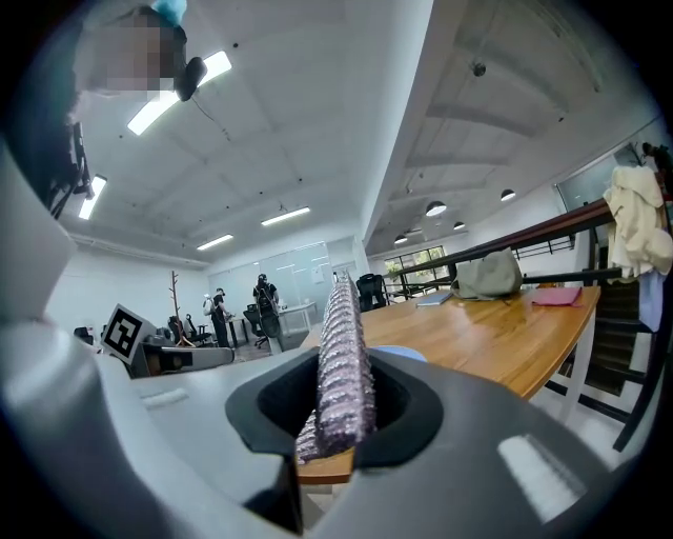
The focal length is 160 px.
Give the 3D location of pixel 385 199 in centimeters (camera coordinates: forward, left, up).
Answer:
(235.2, -78.4, 112.8)

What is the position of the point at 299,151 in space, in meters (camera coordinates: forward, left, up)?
(2.640, 0.719, 2.325)

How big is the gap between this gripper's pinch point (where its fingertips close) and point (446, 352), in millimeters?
373

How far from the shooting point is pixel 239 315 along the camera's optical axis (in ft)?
13.667

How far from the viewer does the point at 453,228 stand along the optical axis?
16.363ft

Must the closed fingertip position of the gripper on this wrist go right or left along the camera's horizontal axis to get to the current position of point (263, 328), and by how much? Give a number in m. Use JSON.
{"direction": "left", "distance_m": 1.239}

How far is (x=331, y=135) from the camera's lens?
2.430 meters

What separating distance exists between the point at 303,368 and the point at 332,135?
136.89 inches

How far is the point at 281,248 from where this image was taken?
4.451 meters

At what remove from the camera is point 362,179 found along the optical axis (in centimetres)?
280.6

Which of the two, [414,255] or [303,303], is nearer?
[303,303]

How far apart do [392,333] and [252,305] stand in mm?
3386

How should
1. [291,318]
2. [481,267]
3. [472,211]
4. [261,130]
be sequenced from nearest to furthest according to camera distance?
1. [481,267]
2. [261,130]
3. [291,318]
4. [472,211]

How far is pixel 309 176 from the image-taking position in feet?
11.097

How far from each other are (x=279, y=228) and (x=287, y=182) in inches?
59.39

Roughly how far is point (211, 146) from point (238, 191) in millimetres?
1292

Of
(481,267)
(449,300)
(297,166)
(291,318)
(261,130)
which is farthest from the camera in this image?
(291,318)

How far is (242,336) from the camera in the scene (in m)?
4.026

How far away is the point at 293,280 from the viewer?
4.313 metres

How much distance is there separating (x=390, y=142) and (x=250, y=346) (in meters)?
4.553

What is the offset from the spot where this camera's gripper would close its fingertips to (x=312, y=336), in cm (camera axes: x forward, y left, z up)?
(68.2, 11.4, -29.0)

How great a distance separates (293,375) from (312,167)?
3876 mm

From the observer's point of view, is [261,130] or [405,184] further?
[405,184]

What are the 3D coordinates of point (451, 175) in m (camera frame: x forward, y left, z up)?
(3.605, -3.342, 2.751)

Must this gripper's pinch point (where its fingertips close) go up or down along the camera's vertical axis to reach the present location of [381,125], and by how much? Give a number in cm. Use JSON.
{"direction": "up", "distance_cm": 161.8}

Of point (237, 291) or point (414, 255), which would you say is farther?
point (414, 255)

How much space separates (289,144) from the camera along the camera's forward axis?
7.990ft
